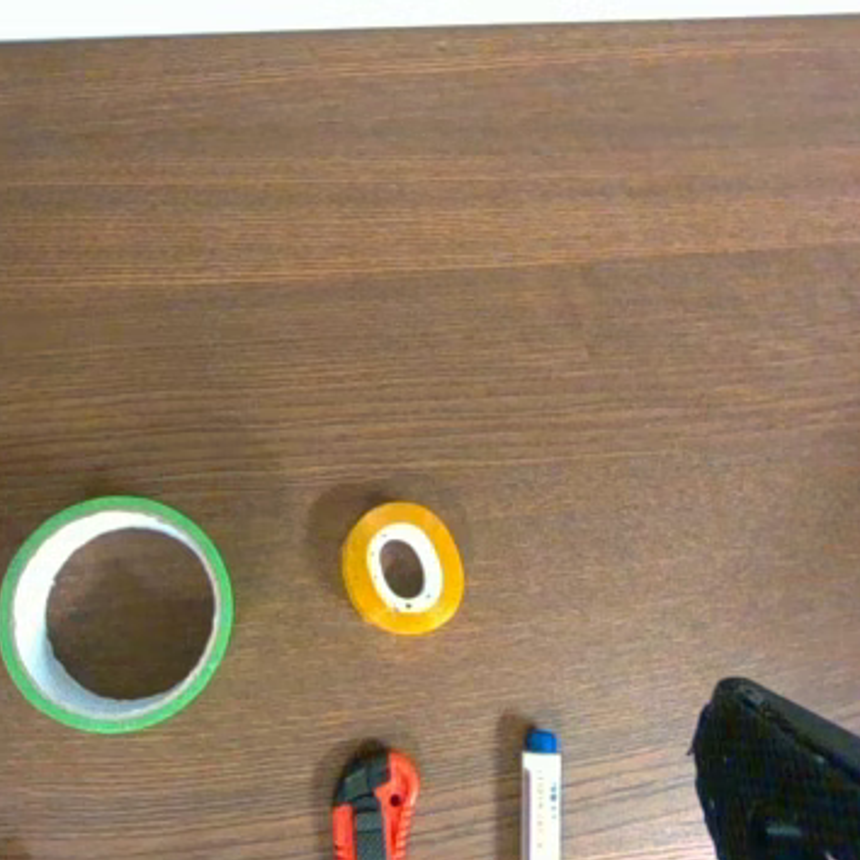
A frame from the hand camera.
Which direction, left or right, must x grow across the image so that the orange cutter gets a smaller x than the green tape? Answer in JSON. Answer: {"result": "left"}
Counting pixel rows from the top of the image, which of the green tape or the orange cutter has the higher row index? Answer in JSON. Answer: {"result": "the orange cutter"}
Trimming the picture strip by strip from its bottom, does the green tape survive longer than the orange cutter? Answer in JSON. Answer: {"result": "yes"}
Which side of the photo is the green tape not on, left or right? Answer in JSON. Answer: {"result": "right"}
